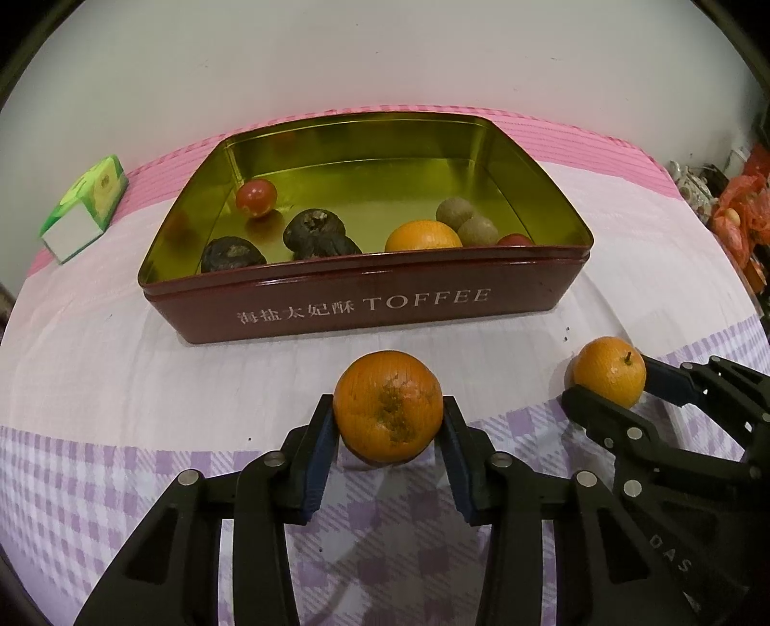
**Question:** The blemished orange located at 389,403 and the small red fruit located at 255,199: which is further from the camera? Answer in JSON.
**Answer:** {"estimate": "small red fruit"}

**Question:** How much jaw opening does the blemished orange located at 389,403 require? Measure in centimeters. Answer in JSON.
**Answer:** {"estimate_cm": 3.9}

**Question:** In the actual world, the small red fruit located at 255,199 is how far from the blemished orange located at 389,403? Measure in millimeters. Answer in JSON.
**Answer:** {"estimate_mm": 172}

